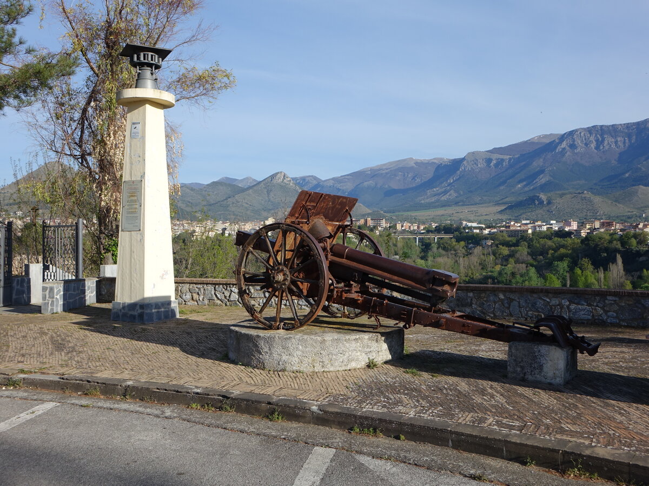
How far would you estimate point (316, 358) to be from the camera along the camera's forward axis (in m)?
6.46

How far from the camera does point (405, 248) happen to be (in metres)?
42.6

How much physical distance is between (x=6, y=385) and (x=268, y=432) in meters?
3.44

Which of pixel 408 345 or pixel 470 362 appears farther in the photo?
pixel 408 345

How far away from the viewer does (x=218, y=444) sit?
4535 millimetres

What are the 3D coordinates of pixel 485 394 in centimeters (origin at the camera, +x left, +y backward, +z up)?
(-158, -556, -149)

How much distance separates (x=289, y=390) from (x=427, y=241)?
52.2m

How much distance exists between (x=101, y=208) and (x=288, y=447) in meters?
13.4

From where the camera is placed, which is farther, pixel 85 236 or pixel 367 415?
pixel 85 236

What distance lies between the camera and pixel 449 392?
5617 mm

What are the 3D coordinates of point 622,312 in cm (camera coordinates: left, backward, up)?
(-526, -998, -124)

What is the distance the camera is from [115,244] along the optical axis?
52.1 feet

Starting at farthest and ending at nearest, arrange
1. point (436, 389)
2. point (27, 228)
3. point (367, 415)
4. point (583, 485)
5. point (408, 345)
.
1. point (27, 228)
2. point (408, 345)
3. point (436, 389)
4. point (367, 415)
5. point (583, 485)

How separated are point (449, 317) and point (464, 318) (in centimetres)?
32

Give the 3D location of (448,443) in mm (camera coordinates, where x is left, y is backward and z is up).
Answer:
(-980, -4461, -1586)

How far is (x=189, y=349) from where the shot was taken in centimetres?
784

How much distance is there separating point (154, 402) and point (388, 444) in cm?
252

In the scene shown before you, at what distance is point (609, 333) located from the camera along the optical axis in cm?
936

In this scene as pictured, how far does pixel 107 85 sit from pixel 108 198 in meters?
3.13

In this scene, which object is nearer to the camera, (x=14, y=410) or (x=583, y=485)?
(x=583, y=485)

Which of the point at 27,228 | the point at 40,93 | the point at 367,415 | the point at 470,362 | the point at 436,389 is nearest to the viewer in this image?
the point at 367,415

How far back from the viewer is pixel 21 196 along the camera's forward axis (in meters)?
18.8

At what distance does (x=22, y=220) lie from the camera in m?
18.7
